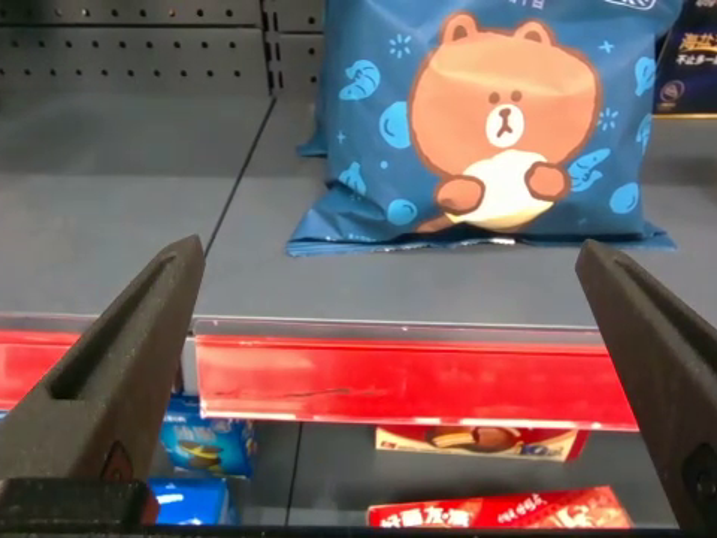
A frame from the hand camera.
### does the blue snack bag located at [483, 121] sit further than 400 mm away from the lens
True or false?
False.

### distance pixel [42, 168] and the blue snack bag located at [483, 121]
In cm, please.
31.0 cm or so.

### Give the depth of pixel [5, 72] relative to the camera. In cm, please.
Pixel [5, 72] sits about 45.6 cm away.

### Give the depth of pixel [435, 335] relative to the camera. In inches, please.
Maybe 9.1 in.

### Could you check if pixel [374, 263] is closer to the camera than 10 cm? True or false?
False.

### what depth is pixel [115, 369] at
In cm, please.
8.1 cm, roughly.

